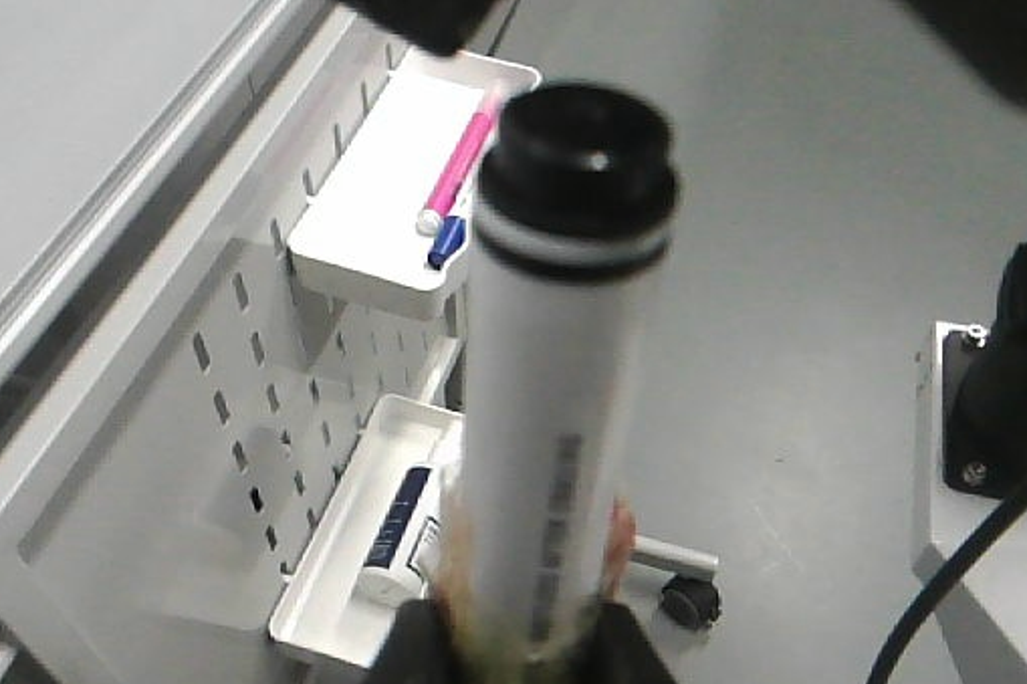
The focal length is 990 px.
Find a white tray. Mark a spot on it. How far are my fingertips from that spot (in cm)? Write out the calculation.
Where the fingertips would meet: pixel (514, 674), depth ~ 11.6 cm
White tray: pixel (321, 622), depth ~ 63.8 cm
Forward = object depth - fingertip depth = 63.8 - 11.6 = 52.2 cm
Right of the fingertips ~ -12.5 cm
Down from the fingertips ~ 11.5 cm
Total distance = sqrt(forward**2 + right**2 + down**2) = sqrt(52.2**2 + (-12.5)**2 + 11.5**2) = 54.9 cm
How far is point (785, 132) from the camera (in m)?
1.697
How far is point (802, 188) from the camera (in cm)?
161.2
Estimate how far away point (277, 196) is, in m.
0.494
